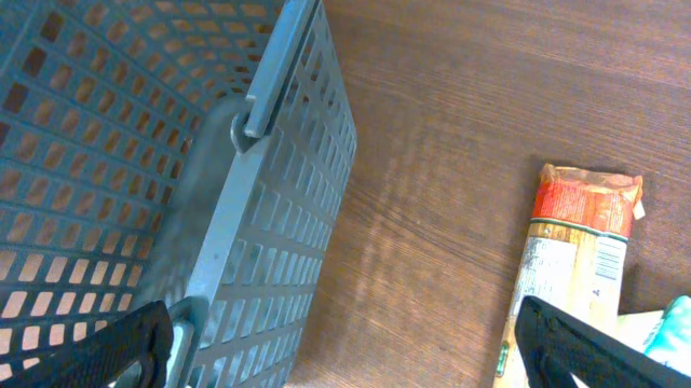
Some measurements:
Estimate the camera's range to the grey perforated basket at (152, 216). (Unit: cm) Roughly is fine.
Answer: approx. 44 cm
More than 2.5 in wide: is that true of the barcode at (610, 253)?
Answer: no
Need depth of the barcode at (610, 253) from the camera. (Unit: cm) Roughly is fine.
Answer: approx. 33 cm
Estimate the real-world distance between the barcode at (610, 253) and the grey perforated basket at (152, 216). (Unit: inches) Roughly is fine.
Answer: approx. 20 in
